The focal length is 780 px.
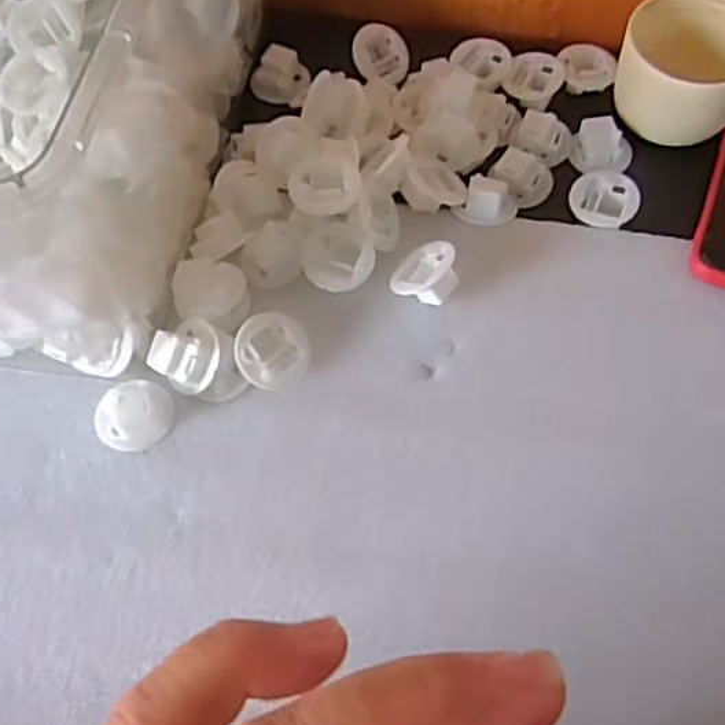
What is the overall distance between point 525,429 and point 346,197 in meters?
0.134

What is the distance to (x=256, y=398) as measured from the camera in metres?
0.348

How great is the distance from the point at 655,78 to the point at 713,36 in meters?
0.034

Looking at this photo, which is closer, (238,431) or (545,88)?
(238,431)

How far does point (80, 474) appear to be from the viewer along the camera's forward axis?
335mm

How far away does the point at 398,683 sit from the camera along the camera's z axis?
114mm

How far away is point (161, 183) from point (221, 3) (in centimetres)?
11.9

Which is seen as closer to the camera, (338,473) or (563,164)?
(338,473)

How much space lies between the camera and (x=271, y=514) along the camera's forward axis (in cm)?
32.1

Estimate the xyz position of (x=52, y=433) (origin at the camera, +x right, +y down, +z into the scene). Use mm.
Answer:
(-135, 31, 344)

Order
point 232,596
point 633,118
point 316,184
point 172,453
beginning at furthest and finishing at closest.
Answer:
point 633,118 > point 316,184 > point 172,453 > point 232,596

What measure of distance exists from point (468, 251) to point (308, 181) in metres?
0.083

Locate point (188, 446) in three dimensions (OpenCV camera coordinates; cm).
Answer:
(-7.5, 3.7, 33.9)

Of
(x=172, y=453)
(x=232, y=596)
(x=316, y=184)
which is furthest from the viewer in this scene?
(x=316, y=184)

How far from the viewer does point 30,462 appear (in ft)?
1.108

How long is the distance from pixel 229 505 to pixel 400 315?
11.8cm

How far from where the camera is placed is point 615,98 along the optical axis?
16.67 inches

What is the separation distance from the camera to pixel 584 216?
1.286ft

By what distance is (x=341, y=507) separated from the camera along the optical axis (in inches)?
12.63

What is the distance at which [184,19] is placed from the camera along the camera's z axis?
0.404 m

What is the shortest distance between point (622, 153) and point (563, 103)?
4.9 centimetres

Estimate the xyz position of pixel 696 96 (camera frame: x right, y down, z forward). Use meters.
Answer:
(0.170, -0.134, 0.399)
